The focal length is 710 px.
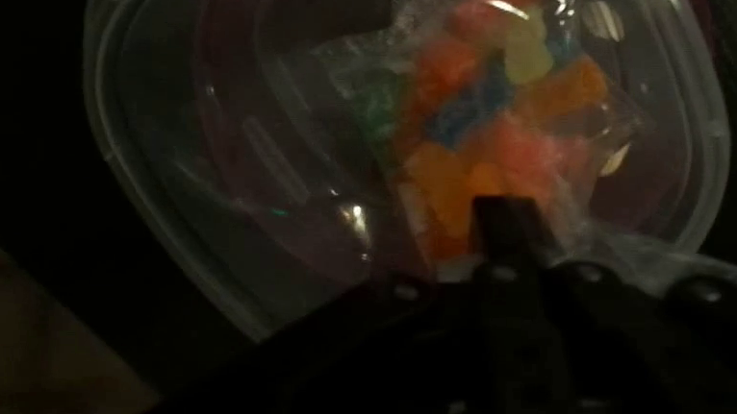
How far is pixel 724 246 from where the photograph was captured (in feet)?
0.968

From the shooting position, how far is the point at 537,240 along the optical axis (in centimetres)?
14.5

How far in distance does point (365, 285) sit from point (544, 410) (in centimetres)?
4.4

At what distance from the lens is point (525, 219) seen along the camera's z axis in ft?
0.506

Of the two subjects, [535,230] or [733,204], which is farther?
[733,204]

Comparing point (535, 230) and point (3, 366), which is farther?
point (3, 366)

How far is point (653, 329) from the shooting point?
0.104m

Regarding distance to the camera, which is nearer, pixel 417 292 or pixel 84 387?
pixel 417 292

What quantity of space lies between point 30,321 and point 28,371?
0.077ft

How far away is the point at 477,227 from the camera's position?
0.154 m

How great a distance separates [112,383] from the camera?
342 mm

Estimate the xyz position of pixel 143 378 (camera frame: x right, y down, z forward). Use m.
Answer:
(-0.111, 0.085, 0.353)

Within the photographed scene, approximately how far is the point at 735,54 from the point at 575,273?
0.180 meters

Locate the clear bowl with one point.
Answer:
(100,78)

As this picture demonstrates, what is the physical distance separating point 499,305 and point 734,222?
0.216 m

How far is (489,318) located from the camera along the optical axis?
0.359 feet

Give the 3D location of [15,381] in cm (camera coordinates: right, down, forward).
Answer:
(-15.1, 7.5, 30.7)

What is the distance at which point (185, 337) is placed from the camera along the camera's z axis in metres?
0.341
